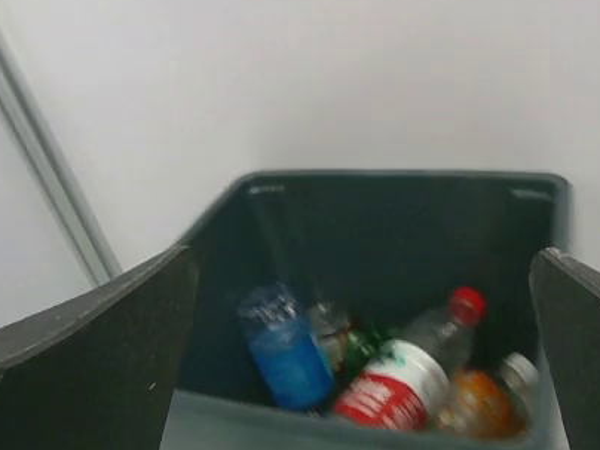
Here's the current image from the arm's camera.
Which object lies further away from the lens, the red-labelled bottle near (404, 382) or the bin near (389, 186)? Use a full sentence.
Of the red-labelled bottle near (404, 382) and the bin near (389, 186), the one farther from the camera is the bin.
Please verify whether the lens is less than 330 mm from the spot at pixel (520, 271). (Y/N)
N.
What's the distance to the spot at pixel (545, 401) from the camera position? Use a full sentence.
The depth at the spot at pixel (545, 401) is 289 mm.
